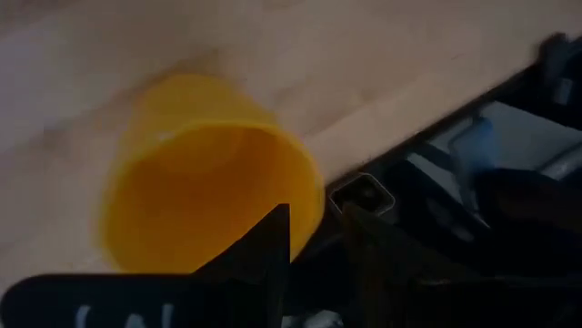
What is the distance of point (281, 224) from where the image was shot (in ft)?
0.280

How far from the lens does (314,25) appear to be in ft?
0.626

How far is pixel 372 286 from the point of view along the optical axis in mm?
76

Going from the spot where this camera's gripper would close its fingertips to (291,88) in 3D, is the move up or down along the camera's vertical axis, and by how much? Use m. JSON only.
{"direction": "up", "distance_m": 0.074}

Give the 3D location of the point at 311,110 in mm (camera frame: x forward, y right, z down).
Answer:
(223, 14, -42)

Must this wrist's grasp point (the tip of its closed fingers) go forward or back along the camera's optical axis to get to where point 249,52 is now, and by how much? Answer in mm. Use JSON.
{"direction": "forward", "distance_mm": 72}

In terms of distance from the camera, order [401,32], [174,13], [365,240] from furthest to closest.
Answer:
[401,32]
[174,13]
[365,240]

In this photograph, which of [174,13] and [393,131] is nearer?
[174,13]

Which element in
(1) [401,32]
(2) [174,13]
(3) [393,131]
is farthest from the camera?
(3) [393,131]

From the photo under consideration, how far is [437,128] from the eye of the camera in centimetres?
29.1

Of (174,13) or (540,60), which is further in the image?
(540,60)

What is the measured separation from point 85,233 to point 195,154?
0.335ft

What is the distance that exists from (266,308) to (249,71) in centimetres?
15.7

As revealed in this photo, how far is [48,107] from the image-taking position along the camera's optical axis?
0.153 meters

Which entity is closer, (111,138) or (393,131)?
(111,138)

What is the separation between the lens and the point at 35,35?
0.137 metres

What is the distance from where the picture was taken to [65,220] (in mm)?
187

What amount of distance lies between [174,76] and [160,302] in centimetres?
16.1

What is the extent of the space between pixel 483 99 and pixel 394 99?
11.8 cm

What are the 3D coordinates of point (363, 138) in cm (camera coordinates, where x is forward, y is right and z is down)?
(26.0, 6.2, -2.5)

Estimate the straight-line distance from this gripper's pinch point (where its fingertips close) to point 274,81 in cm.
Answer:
12.0

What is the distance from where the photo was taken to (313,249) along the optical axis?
25.2 centimetres

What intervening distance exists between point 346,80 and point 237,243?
18.1 cm

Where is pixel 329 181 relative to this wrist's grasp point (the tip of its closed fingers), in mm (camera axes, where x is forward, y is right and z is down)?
(160, 23, -5)

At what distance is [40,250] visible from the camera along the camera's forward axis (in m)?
0.190

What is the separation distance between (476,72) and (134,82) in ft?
0.957

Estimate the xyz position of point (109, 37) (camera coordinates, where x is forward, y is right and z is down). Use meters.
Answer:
(0.148, -0.093, -0.066)
